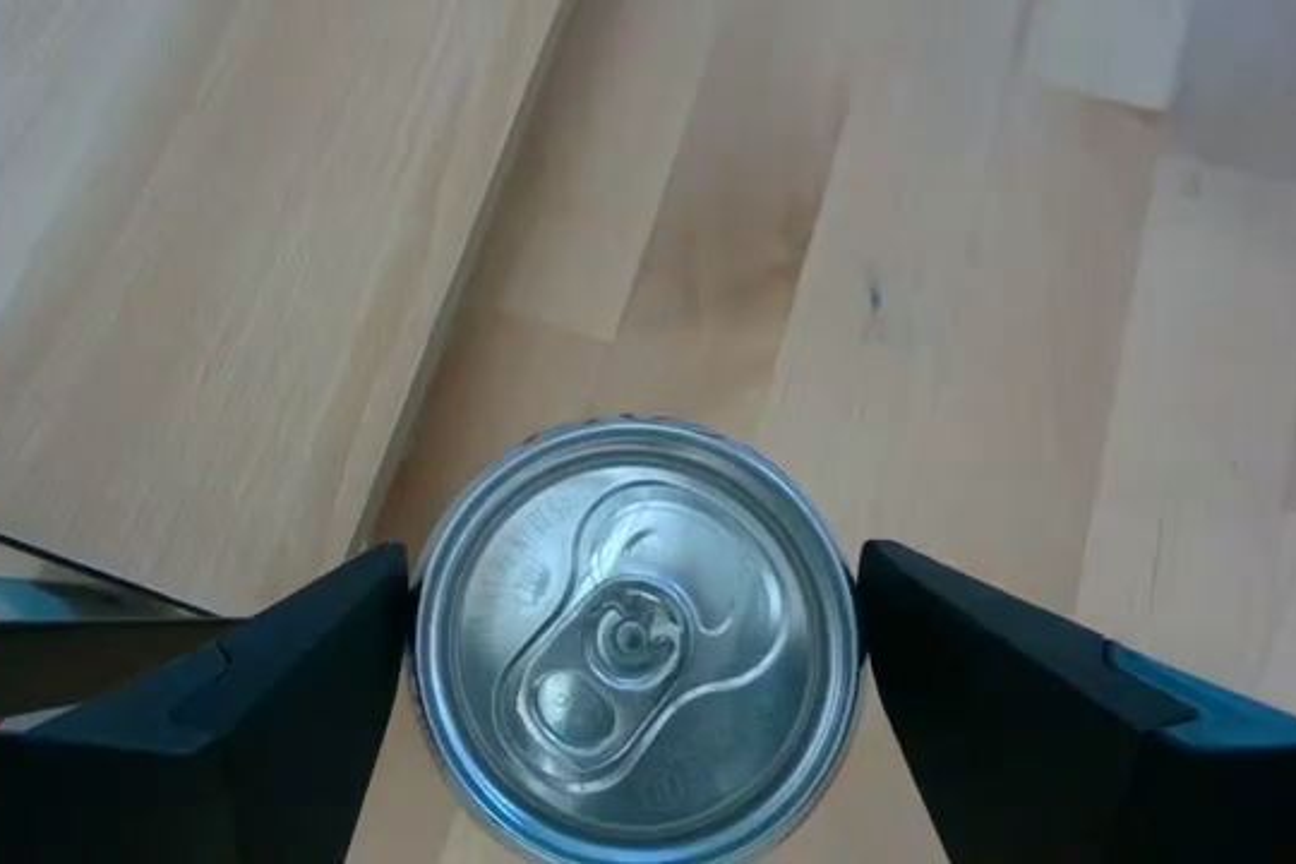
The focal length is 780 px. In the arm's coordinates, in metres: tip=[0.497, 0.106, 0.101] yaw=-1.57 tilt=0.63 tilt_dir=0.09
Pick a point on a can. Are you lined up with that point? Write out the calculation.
Can: at (632, 637)
Spot straight below the gripper: (621, 575)
Gap right in the picture ~ 0.001 m
Gap up in the picture ~ -0.009 m
Picture right, in the arm's axes = (cos(yaw), sin(yaw)) = (cos(-1.57), sin(-1.57)) = (0.001, -1.000)
Picture up, in the arm's axes = (-sin(yaw), cos(yaw)) = (1.000, 0.001)
Move = gap right * picture right + gap up * picture up = 0.001 * (0.001, -1.000) + (-0.009) * (1.000, 0.001) = (-0.009, -0.001) m
Goal = tip + move = (0.497, 0.106) + (-0.009, -0.001) = (0.488, 0.105) m
Length of the move = sqrt((-0.009)**2 + (-0.001)**2) = 0.009 m
Lined up (within 0.02 m)? 0.009 < 0.02, so yes
